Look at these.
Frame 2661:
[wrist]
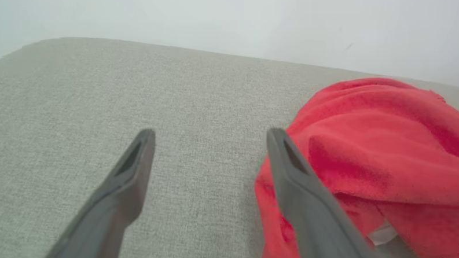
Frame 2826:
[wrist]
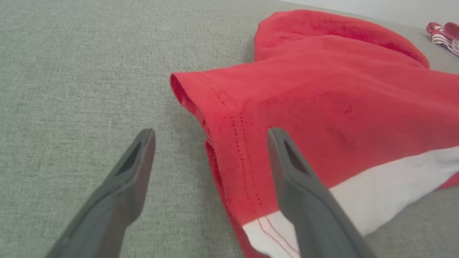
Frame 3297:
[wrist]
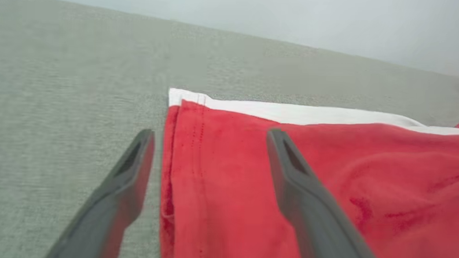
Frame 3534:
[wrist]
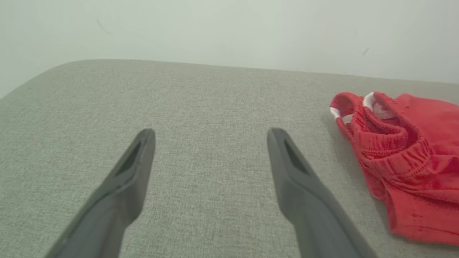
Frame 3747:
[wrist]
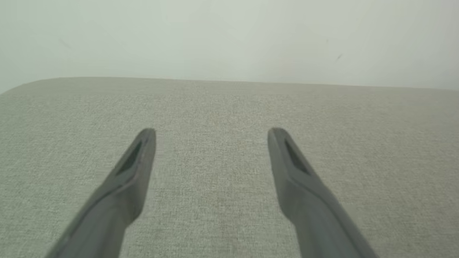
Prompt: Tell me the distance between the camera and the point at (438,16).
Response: 0.586 metres.

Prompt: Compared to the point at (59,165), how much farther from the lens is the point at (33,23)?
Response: 0.290 metres.

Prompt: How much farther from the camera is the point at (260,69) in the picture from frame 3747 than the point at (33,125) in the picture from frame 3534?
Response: 0.331 metres.

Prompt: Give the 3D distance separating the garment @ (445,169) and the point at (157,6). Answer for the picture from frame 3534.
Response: 0.573 metres.

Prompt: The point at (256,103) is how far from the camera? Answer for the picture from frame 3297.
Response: 0.241 metres.

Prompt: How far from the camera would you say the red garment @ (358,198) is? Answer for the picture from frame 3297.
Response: 0.179 metres.

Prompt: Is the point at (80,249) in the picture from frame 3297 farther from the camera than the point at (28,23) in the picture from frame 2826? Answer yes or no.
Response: No.

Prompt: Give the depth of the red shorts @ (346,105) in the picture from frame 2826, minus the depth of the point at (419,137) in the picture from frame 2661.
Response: -0.033 metres.

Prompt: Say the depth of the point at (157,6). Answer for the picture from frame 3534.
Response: 0.588 metres.

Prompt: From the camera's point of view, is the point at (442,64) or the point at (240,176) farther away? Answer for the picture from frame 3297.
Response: The point at (442,64).

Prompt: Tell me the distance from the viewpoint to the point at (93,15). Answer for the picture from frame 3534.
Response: 0.598 metres.

